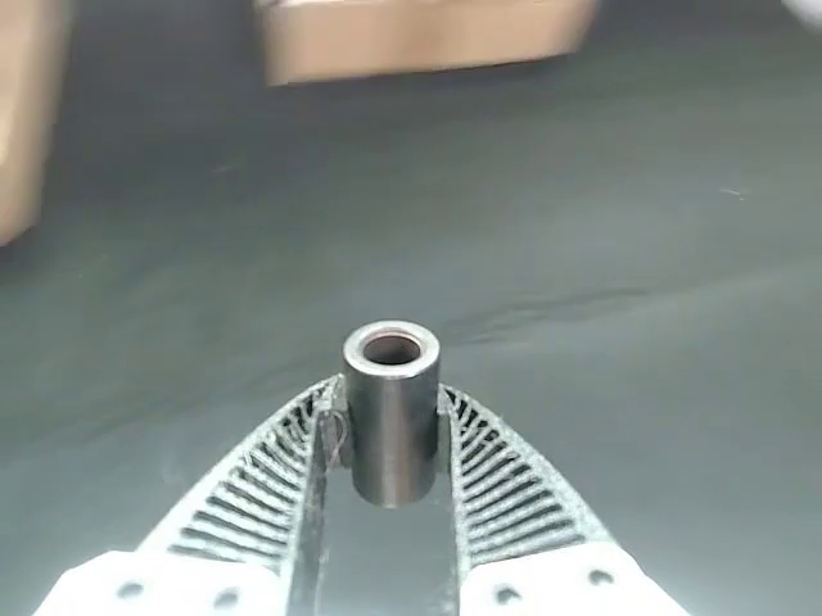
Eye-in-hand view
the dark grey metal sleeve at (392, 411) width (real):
2 centimetres
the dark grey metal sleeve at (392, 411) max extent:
4 centimetres
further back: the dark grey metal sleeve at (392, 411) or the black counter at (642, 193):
the black counter
